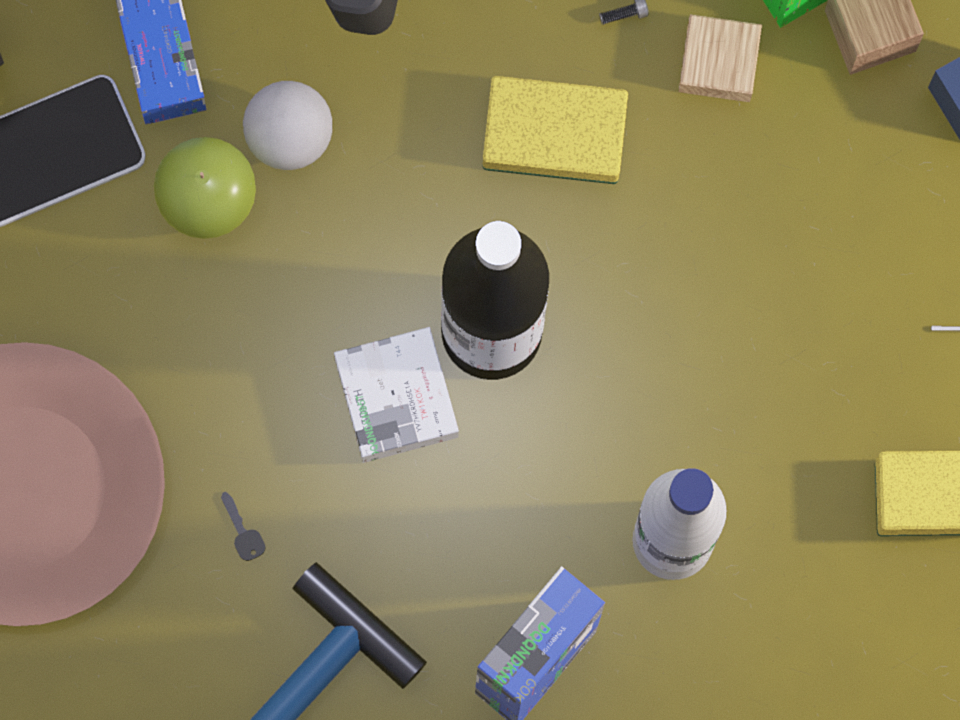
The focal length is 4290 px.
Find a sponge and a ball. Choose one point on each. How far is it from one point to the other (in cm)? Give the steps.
Sponge: at (555, 130), depth ≈ 320.6 cm
Ball: at (287, 125), depth ≈ 316.8 cm
Gap in the image plane ≈ 19.9 cm
Depth gap = 320.6 − 316.8 = 3.8 cm
Total distance = √(gap in the image plane² + depth gap²) = √(19.9² + 3.8²) = 20.3 cm
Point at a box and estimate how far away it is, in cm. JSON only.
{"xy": [538, 646], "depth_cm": 299.6}
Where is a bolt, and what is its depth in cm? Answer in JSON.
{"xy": [625, 12], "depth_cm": 324.4}
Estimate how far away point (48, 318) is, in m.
3.205
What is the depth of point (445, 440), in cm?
318.8
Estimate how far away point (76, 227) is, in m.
3.219
